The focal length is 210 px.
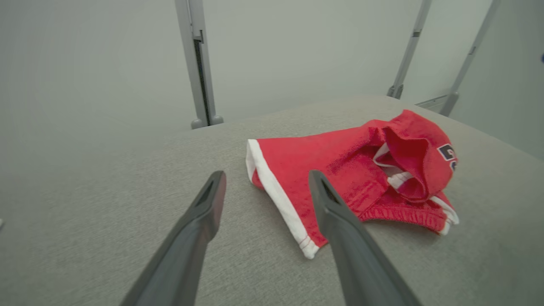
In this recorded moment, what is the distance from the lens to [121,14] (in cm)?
48.2

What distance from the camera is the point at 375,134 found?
25.5 centimetres

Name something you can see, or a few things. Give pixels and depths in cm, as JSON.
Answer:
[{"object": "garment", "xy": [340, 166], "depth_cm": 24.7}]

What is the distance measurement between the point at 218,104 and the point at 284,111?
33.9cm

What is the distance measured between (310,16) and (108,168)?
2.456 ft

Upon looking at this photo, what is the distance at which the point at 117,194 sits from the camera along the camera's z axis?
255 mm

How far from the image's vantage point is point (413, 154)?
0.222 metres

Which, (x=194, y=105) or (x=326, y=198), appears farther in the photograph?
(x=194, y=105)

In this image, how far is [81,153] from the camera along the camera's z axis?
598 mm

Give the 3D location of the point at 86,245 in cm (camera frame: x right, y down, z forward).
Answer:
(-18.5, 8.2, 19.9)

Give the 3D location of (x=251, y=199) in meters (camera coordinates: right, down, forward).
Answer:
(-0.025, 0.044, 0.250)

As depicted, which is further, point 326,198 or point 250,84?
point 250,84

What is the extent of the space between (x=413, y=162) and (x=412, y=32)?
109.0cm

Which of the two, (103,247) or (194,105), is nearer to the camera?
(103,247)

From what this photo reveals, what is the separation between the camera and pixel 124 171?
0.975 feet

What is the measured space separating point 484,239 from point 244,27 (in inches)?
28.38

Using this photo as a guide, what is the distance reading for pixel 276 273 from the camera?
187 mm

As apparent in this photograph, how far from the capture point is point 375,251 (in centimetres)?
6.3
